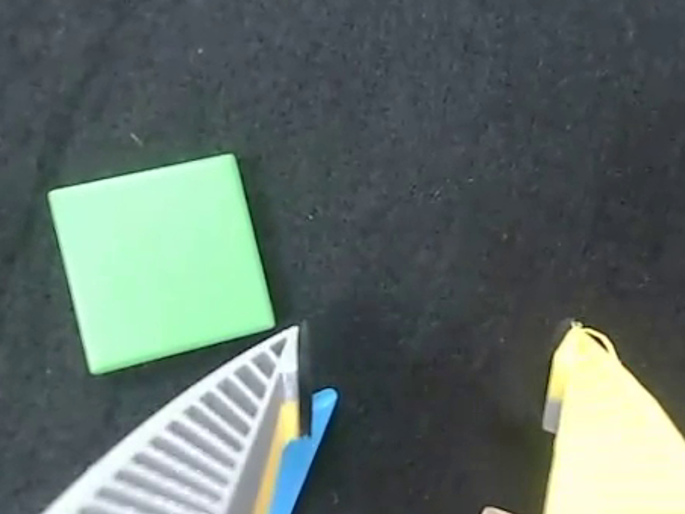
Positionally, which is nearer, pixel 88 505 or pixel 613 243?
pixel 88 505

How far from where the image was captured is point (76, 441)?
13.2cm

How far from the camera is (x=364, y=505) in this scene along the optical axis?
0.141 m

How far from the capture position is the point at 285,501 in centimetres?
13.1

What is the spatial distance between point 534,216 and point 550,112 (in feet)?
0.077

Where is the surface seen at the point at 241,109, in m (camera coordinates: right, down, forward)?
(-0.021, -0.030, 0.141)

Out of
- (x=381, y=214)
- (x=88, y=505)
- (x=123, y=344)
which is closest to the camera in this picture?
(x=88, y=505)

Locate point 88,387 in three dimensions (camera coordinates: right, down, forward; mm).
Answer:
(-49, 25, 133)

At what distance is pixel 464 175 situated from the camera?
0.149 meters

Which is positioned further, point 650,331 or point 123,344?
point 650,331

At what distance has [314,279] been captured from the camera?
0.142 metres

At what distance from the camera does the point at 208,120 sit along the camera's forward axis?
0.459ft

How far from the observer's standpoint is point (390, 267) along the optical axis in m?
0.145

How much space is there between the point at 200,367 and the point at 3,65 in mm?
70

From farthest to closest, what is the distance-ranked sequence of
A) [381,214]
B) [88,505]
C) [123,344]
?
[381,214]
[123,344]
[88,505]

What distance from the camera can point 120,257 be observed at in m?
0.125

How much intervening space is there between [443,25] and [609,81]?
0.132ft

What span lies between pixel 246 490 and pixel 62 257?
2.59 inches

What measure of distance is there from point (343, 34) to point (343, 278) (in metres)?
0.052

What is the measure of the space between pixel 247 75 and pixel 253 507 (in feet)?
0.281

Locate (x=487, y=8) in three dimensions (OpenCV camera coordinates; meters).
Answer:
(0.032, -0.055, 0.151)

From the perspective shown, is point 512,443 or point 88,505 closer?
point 88,505

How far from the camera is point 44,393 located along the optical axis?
0.132m
